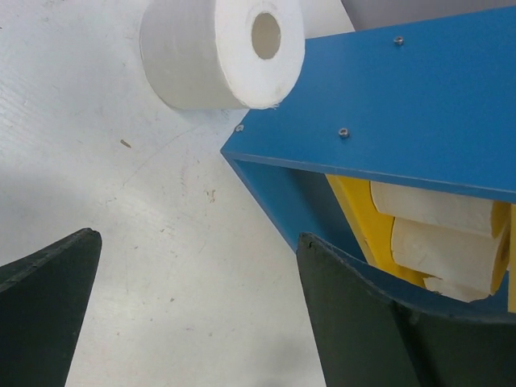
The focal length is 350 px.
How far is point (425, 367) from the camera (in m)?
0.06
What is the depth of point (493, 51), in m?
0.27
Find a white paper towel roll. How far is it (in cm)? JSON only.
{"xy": [223, 46], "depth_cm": 24.9}
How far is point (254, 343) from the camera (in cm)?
52.4
